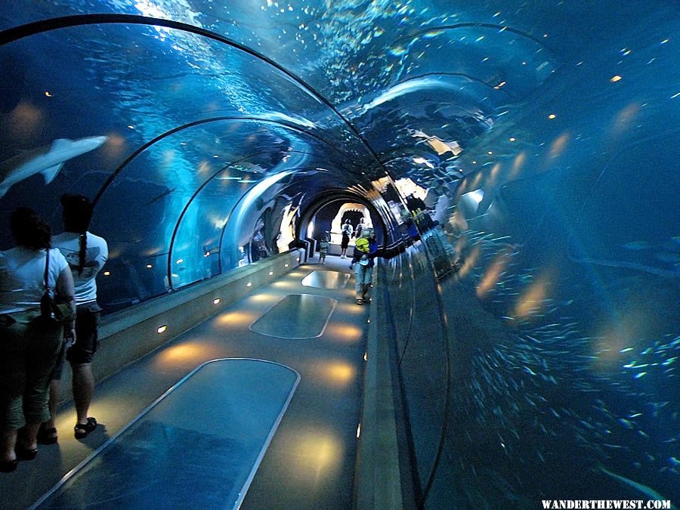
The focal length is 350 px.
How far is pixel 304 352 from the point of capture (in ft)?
20.7

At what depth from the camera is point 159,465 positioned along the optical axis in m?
3.19

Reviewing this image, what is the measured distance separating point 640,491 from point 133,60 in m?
4.74

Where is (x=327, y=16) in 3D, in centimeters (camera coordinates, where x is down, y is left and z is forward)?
(-163, 9, 238)

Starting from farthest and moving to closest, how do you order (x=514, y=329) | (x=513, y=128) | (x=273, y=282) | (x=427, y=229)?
(x=273, y=282) > (x=427, y=229) > (x=513, y=128) > (x=514, y=329)

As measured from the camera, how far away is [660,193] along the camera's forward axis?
106 centimetres

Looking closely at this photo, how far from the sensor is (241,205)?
35.9 ft

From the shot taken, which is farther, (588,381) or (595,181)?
(595,181)

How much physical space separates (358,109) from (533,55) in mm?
2327

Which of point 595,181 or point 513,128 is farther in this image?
point 513,128

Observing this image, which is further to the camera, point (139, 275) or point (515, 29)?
point (139, 275)

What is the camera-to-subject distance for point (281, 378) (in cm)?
521

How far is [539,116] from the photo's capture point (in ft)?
6.17

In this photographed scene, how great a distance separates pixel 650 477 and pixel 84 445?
4.24 meters

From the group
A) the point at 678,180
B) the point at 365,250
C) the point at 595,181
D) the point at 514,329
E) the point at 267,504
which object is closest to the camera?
the point at 678,180

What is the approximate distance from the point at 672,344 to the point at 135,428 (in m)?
4.38

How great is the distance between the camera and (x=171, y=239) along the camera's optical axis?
7.96 m

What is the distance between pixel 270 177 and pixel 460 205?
8.25 metres

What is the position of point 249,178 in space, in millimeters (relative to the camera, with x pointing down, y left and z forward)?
(-2120, 2508, 9656)

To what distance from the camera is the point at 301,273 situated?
594 inches

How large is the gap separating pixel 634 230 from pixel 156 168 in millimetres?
6759

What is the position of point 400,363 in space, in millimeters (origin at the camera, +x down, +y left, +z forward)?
(1490, -823, 4762)

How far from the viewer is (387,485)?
2.30 metres
